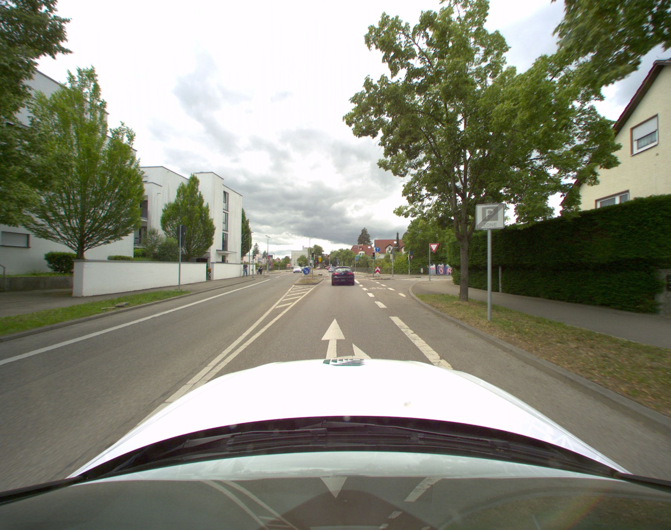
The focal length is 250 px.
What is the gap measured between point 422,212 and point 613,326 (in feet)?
21.1

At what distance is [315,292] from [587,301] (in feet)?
35.6

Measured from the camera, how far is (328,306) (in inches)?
360

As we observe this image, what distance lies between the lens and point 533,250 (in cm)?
947

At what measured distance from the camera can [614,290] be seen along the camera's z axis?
7096 millimetres

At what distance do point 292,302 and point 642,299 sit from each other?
1048 centimetres

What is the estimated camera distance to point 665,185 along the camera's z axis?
10477mm

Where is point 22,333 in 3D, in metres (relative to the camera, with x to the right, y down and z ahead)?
(-7.13, 1.56, 5.63)

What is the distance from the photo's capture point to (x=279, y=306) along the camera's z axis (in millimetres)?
9369

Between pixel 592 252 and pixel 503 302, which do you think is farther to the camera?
pixel 503 302

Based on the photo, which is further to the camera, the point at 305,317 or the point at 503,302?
the point at 503,302

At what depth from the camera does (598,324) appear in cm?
565

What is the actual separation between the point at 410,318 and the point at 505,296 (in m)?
6.08

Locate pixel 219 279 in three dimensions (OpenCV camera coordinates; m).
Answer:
(-12.07, 1.54, 25.18)

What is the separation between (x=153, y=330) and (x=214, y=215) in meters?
29.7

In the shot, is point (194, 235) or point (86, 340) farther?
point (194, 235)

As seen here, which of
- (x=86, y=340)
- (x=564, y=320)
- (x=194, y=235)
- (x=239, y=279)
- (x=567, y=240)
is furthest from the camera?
(x=239, y=279)

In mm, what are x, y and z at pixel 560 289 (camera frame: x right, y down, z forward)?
(7730, 890, 8826)

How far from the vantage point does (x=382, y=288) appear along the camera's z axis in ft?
51.3

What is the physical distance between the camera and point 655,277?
6.32 metres

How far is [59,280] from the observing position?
1337cm

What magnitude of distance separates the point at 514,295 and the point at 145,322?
13.2 m

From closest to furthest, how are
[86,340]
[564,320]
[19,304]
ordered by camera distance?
[86,340], [564,320], [19,304]
